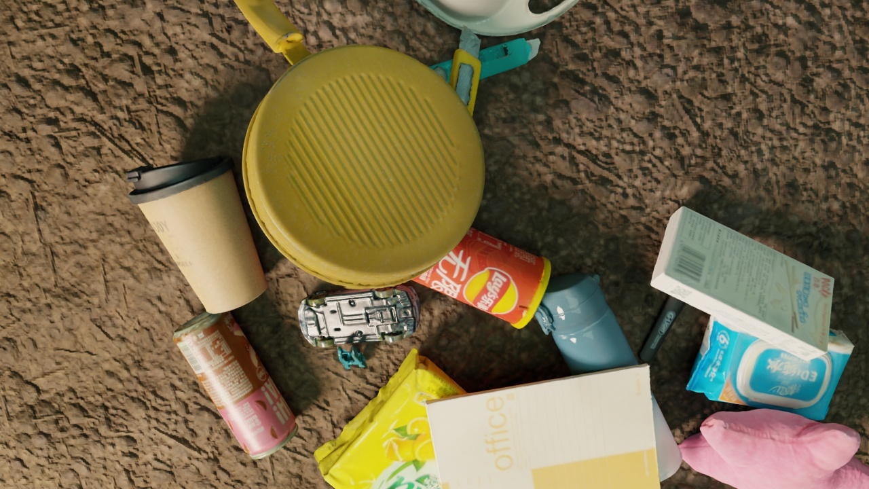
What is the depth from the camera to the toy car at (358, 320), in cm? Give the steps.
Edges: (298, 321), (419, 312)
Actual size parallel to the image plane ≈ 11.8 cm
Size in pixels = sqrt((419 - 298)^2 + (321 - 312)^2) = 121 px
Focal length ≈ 620 px
Distance from the camera = focal length * actual size / size in pixels = 620 * 11.8 / 121 = 60.5 cm
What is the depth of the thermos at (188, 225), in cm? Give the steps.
Edges: (175, 163), (217, 313)
Actual size parallel to the image plane ≈ 14.2 cm
Size in pixels = sqrt((217 - 175)^2 + (313 - 163)^2) = 156 px
Distance from the camera = focal length * actual size / size in pixels = 620 * 14.2 / 156 = 56.4 cm
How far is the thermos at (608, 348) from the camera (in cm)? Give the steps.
Edges: (565, 274), (663, 481)
Actual size parallel to the image plane ≈ 22.3 cm
Size in pixels = sqrt((663 - 565)^2 + (481 - 274)^2) = 229 px
Distance from the camera = focal length * actual size / size in pixels = 620 * 22.3 / 229 = 60.4 cm
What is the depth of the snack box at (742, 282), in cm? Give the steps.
Edges: (661, 244), (829, 325)
Actual size parallel to the image plane ≈ 17.1 cm
Size in pixels = sqrt((829 - 661)^2 + (325 - 244)^2) = 187 px
Distance from the camera = focal length * actual size / size in pixels = 620 * 17.1 / 187 = 56.7 cm
